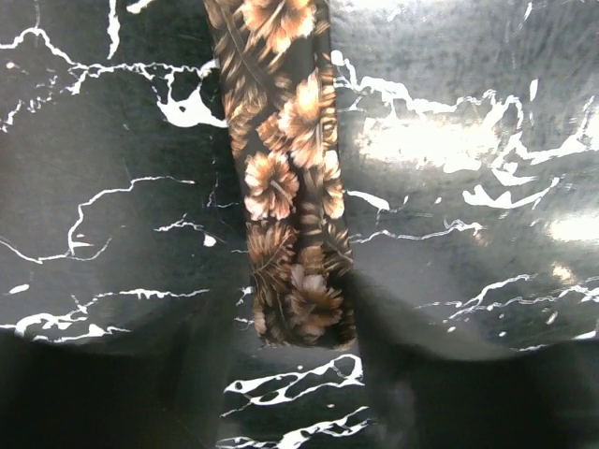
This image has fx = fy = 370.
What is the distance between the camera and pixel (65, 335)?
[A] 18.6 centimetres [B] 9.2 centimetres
A

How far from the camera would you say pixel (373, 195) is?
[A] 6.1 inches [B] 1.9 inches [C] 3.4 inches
A

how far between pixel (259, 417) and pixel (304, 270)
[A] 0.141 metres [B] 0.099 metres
A

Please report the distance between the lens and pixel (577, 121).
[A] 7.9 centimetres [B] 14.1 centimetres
B

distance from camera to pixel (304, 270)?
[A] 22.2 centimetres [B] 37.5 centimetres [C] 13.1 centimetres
C

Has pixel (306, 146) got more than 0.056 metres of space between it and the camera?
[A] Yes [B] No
A

